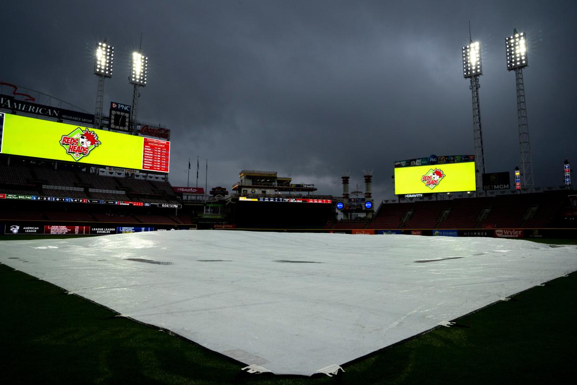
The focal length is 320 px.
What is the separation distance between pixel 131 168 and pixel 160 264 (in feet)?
155

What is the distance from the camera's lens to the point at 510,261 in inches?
317

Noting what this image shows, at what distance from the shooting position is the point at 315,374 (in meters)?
2.12

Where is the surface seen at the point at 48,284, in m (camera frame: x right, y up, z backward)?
(-4.14, -1.59, -5.51)

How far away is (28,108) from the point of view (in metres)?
43.8

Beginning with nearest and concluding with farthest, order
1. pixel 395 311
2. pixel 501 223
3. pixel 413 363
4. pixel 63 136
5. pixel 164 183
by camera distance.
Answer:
pixel 413 363 < pixel 395 311 < pixel 501 223 < pixel 63 136 < pixel 164 183

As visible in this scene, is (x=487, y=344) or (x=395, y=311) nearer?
(x=487, y=344)

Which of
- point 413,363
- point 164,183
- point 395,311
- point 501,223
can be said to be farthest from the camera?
point 164,183

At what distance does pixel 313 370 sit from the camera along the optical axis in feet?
7.12

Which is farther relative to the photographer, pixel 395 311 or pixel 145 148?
pixel 145 148

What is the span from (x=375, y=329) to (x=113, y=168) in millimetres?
54637

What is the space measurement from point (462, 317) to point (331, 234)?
1266 centimetres

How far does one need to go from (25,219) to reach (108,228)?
835 centimetres

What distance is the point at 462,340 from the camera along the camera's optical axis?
9.23 ft

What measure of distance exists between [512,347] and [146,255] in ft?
29.6

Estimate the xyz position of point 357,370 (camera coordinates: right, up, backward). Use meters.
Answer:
(0.48, -1.22, -2.19)

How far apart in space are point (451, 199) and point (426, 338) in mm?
50012

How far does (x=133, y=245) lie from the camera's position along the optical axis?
1121 centimetres

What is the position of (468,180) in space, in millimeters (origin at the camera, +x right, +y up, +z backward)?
(23882, 1576, -42531)

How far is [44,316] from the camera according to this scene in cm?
360

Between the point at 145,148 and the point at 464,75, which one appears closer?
the point at 464,75

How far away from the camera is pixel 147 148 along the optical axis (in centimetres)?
5069

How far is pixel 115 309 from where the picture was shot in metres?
3.72
